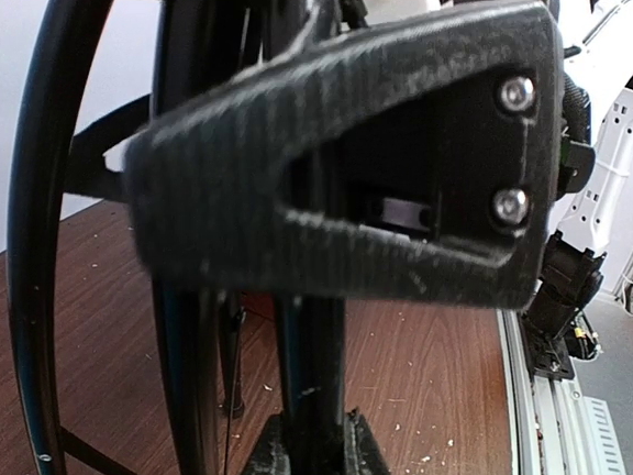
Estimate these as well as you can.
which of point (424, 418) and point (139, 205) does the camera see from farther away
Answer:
point (424, 418)
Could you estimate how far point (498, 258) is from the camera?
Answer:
about 63 millimetres
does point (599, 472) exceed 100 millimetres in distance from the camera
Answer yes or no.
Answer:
yes
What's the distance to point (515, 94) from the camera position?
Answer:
about 55 millimetres
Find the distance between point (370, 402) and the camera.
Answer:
about 326 millimetres
